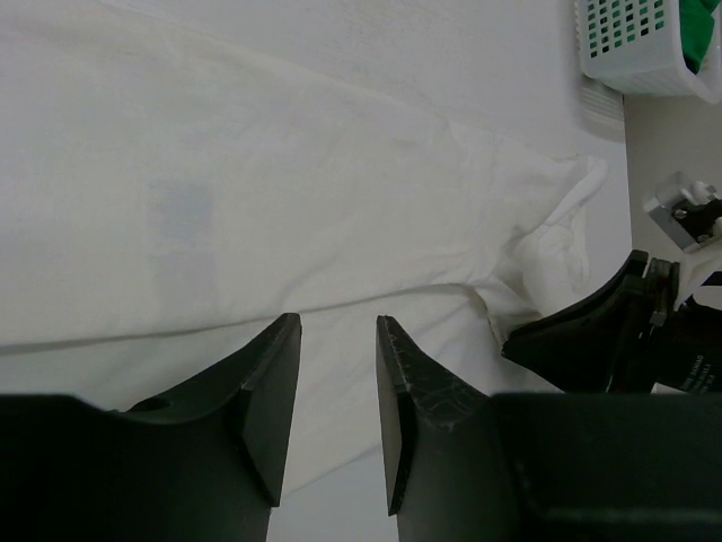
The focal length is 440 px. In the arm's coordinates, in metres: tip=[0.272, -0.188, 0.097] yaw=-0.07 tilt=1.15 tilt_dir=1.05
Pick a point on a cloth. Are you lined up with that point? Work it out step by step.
Cloth: at (199, 183)
Going straight down, the gripper lands at: (218, 320)
Error right in the image ≈ -0.012 m
Error up in the image ≈ 0.063 m
Image right, in the arm's axes = (cos(yaw), sin(yaw)) = (cos(-0.07), sin(-0.07)) = (0.998, -0.070)
Image up, in the arm's axes = (-sin(yaw), cos(yaw)) = (0.070, 0.998)
Move = error right × image right + error up × image up = -0.012 × (0.998, -0.070) + 0.063 × (0.070, 0.998) = (-0.008, 0.064) m
Target = tip + move = (0.272, -0.188) + (-0.008, 0.064) = (0.264, -0.124) m
Length of the move = √((-0.008)² + 0.064²) = 0.064 m
Lined up (within 0.02 m)? 0.064 ≥ 0.02, so no
